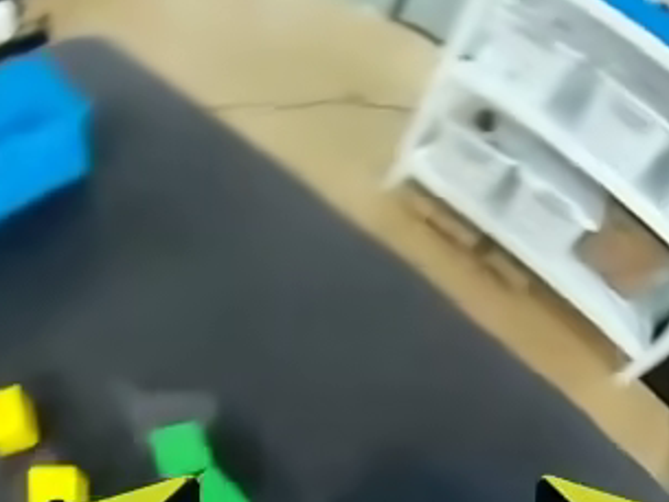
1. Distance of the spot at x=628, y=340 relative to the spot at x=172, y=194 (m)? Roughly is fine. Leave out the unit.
1.44
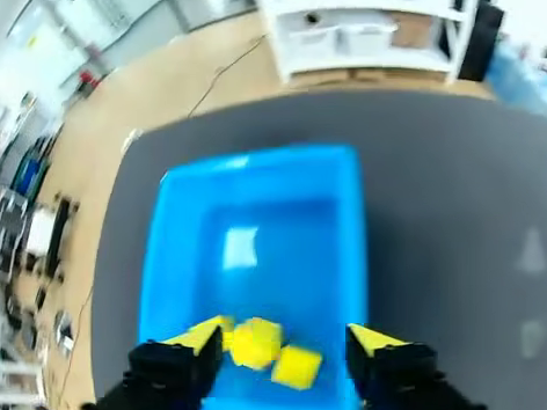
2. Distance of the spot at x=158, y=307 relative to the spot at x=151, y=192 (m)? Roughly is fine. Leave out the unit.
0.18
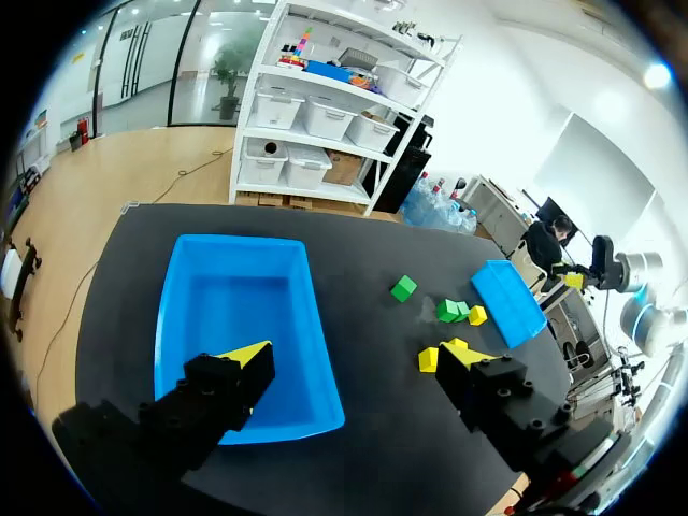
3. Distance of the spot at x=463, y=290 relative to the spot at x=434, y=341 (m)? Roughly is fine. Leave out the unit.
0.20
